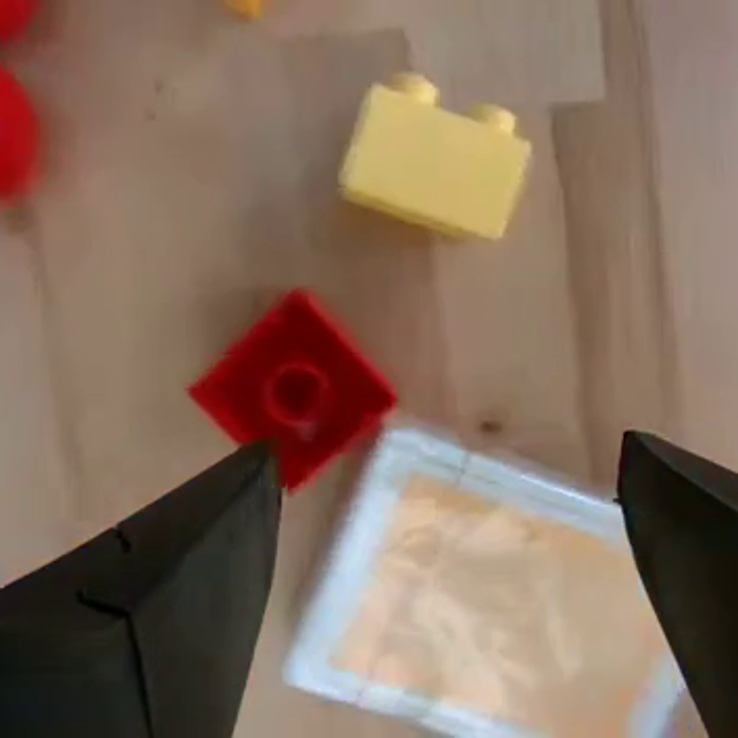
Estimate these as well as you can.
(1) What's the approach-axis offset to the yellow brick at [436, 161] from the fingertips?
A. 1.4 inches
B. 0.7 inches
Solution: A
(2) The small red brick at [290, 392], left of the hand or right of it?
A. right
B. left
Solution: B
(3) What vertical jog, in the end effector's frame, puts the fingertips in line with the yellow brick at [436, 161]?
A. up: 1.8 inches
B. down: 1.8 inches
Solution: A
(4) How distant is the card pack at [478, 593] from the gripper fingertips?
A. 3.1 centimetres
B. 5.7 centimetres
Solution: B
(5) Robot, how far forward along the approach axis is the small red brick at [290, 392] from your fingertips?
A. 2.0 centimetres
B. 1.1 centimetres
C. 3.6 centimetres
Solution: C
